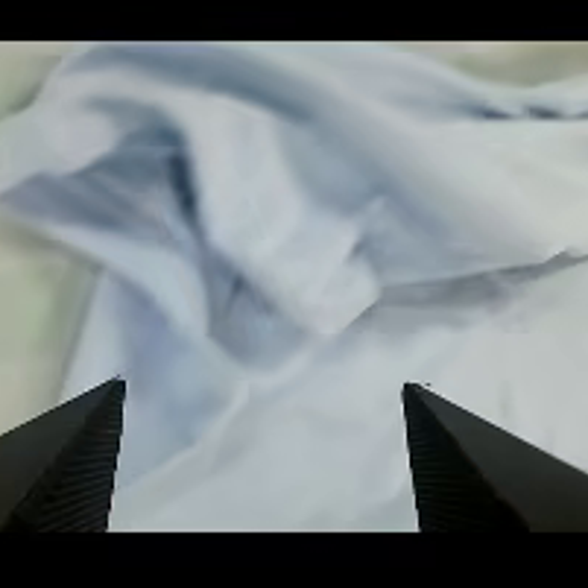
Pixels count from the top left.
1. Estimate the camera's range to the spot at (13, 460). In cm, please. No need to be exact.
Roughly 9 cm.
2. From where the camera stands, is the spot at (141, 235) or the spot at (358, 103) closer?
The closer one is the spot at (141, 235).
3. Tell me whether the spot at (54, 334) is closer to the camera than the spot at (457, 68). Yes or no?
Yes
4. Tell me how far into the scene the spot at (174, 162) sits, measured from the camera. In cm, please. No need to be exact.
Roughly 30 cm from the viewpoint.
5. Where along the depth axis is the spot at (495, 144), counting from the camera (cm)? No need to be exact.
Around 40 cm.
